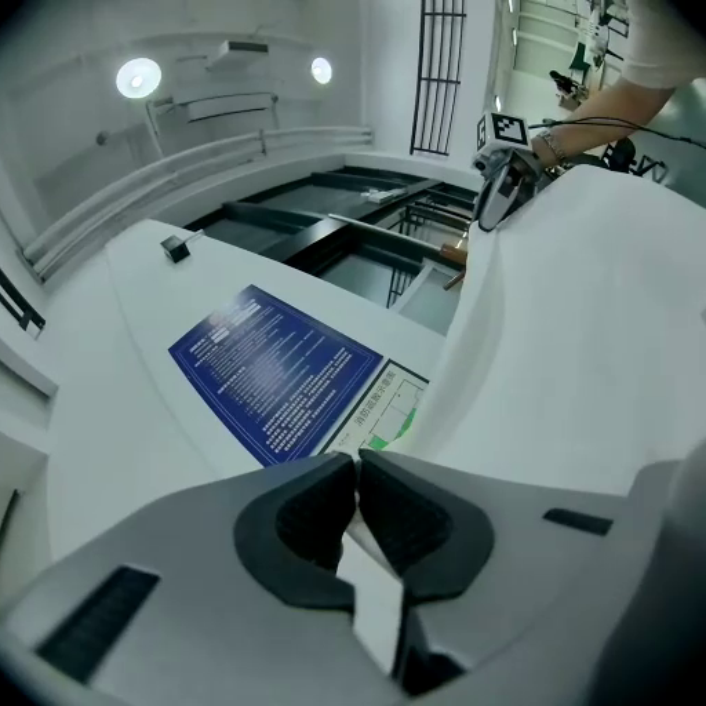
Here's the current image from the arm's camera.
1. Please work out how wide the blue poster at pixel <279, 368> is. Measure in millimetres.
That'd be about 295 mm.
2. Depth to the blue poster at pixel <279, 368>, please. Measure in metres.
Estimated at 0.415 m.
